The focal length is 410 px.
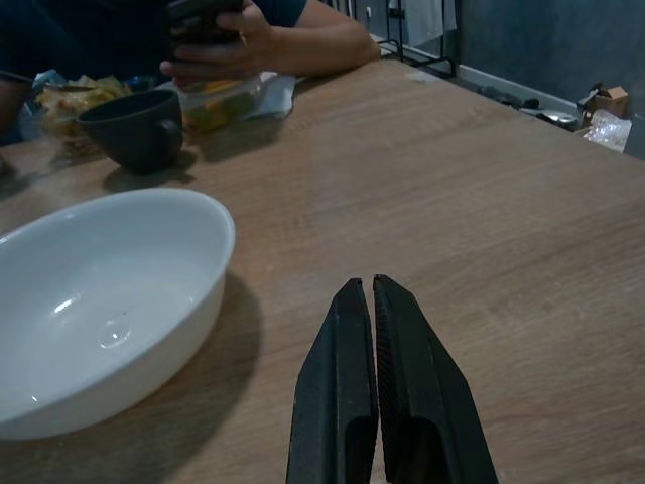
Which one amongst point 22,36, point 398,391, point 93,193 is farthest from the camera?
point 22,36

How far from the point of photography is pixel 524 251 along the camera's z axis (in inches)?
9.16

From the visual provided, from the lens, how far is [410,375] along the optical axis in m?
0.072

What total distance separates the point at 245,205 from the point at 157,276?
10.4cm

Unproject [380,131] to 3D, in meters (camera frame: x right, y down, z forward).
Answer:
(0.058, -0.106, 0.414)

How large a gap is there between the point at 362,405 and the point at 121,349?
0.187 meters

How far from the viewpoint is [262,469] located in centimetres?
15.5

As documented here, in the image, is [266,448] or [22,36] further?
[22,36]

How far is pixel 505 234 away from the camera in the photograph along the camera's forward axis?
0.811ft

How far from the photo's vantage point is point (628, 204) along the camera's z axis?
9.96 inches

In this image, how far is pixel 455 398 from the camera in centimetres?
7.1

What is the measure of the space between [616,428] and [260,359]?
0.479ft

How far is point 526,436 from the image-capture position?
15.0 cm

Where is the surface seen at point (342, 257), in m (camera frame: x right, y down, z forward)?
(0.012, 0.013, 0.255)

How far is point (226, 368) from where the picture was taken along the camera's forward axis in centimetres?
19.7

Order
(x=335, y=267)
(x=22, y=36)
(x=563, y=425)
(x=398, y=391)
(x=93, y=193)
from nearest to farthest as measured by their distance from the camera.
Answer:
(x=398, y=391), (x=563, y=425), (x=335, y=267), (x=93, y=193), (x=22, y=36)

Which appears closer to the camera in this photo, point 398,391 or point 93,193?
point 398,391

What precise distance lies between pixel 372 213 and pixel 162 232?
0.459 ft

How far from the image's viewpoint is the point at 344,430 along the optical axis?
63 millimetres

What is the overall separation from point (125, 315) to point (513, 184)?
0.269 meters

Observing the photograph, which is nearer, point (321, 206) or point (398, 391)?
point (398, 391)

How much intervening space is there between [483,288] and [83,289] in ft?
0.760

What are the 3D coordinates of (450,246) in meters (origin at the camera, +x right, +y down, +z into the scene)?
(0.077, 0.006, 0.246)
